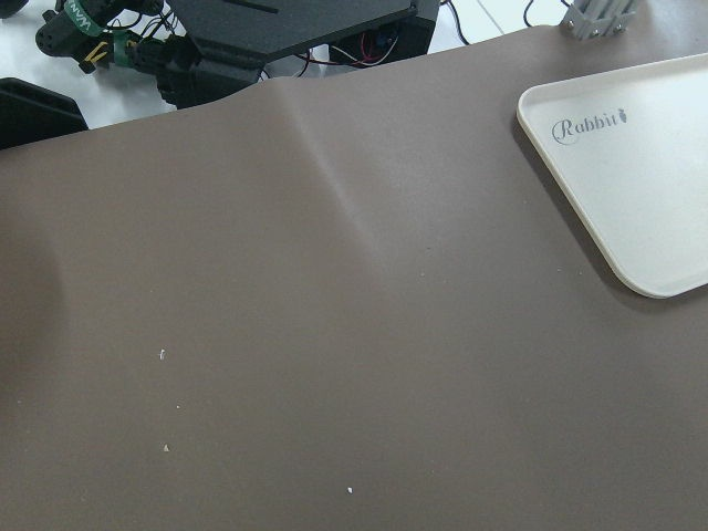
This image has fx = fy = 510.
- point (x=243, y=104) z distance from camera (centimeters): 44
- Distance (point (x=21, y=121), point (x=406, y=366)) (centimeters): 34
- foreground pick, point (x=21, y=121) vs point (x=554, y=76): point (x=21, y=121)
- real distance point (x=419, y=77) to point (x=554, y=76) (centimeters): 14
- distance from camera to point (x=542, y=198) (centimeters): 43
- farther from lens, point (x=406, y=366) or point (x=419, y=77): point (x=419, y=77)
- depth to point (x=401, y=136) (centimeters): 45
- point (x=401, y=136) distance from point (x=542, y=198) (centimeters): 13
